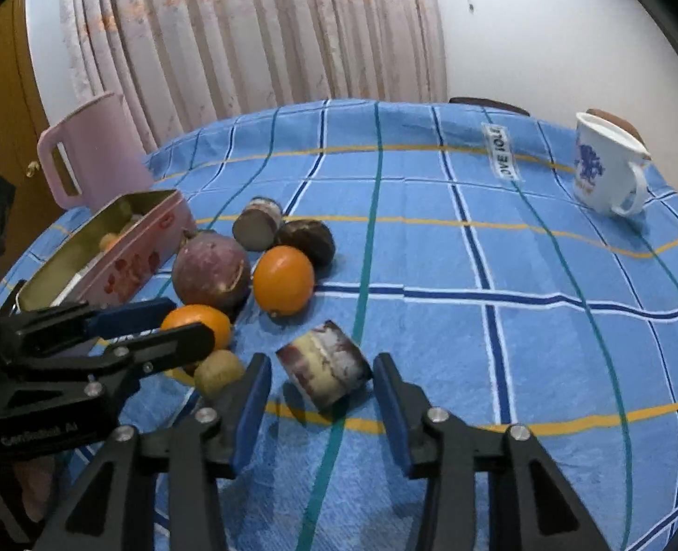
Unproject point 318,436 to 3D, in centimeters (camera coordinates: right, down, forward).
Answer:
(-0.8, 7.0, 11.0)

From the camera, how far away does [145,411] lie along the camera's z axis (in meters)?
0.120

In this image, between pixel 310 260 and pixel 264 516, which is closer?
pixel 264 516

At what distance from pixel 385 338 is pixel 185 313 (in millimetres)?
107

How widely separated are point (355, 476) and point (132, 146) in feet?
1.857

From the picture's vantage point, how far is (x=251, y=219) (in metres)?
0.203

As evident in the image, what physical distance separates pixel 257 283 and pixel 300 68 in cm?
144.3

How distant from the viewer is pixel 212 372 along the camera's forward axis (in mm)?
117

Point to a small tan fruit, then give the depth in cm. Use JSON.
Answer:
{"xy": [219, 371], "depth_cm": 11.8}

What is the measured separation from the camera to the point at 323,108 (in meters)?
0.365

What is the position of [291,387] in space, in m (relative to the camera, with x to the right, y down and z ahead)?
(-0.022, 0.054, 0.130)

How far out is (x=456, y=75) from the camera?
6.083 ft

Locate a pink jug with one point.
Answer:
(89, 149)

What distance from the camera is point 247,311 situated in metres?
0.171

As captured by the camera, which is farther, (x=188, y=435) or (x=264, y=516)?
(x=264, y=516)

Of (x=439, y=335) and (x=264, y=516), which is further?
(x=439, y=335)

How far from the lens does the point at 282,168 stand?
340 millimetres

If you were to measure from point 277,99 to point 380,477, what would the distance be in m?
1.438

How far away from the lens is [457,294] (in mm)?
159
